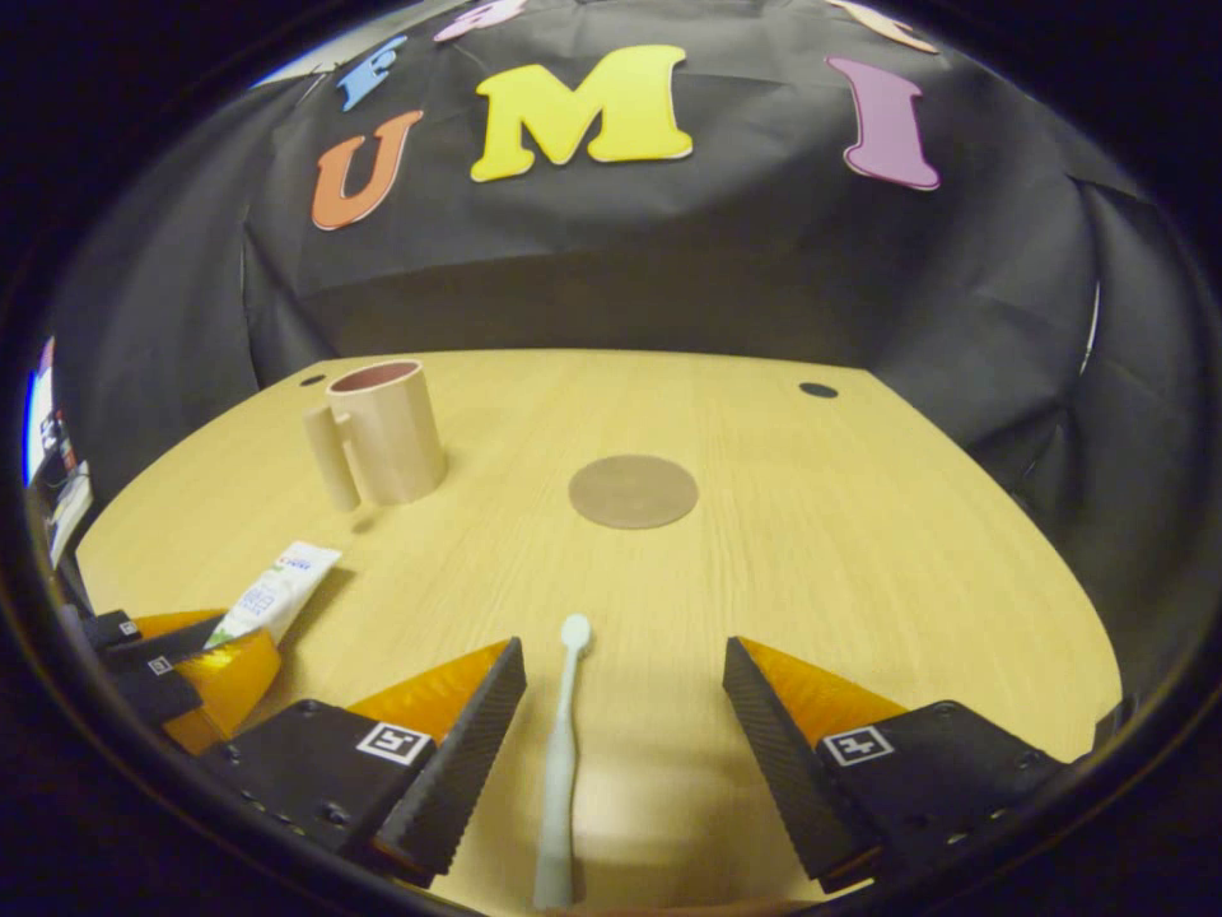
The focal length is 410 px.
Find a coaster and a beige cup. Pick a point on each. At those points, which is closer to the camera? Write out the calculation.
Coaster: at (630, 488), depth ≈ 31.4 cm
Beige cup: at (369, 431), depth ≈ 24.1 cm
Compare the depths: 24.1 < 31.4
Answer: beige cup
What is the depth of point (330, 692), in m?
0.136
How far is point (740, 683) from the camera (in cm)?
12.7
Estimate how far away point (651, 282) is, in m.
0.563
